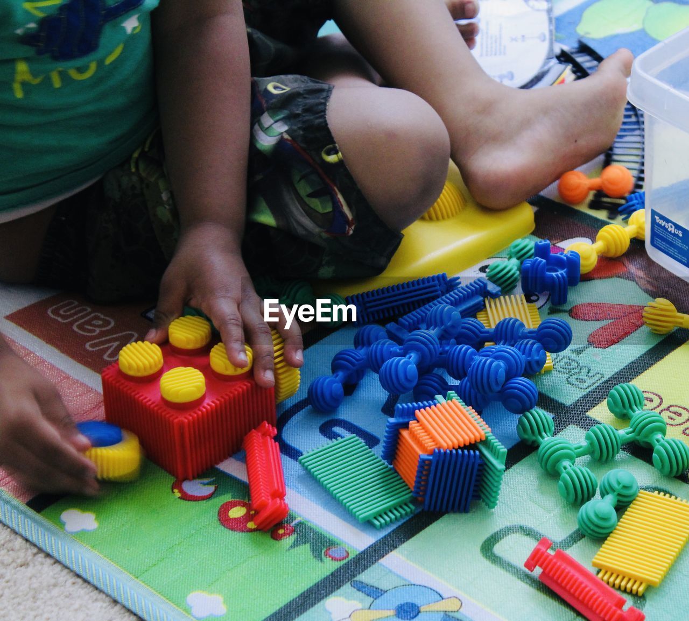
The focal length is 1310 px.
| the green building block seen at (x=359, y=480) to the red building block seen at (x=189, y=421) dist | 0.105 metres |
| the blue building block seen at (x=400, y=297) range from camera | 0.880 metres |
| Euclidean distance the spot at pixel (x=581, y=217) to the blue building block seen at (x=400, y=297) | 0.194 metres |
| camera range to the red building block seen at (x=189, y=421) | 0.743 metres |
